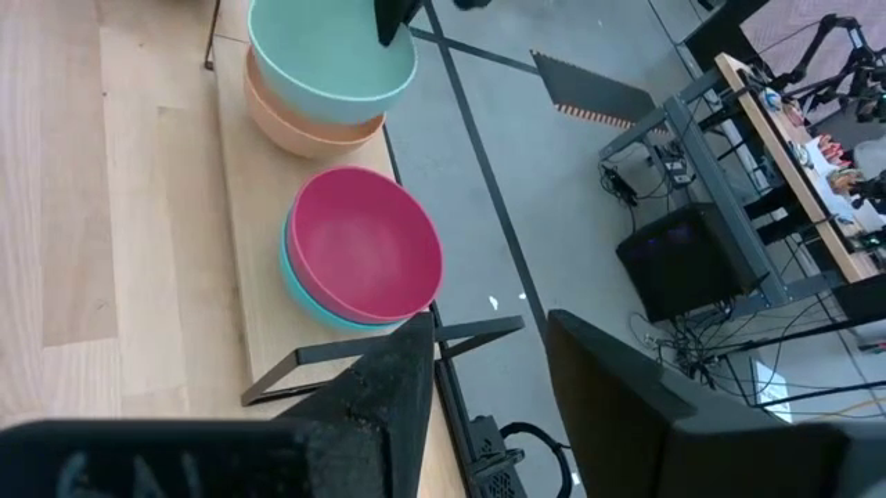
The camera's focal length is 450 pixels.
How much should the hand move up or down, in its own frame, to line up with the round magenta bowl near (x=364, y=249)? down: 3.8 in
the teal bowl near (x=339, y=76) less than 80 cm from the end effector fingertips yep
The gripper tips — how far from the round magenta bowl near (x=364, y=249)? 13.6 in
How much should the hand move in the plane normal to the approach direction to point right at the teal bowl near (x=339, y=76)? left: 4.9 in, up: 2.5 in
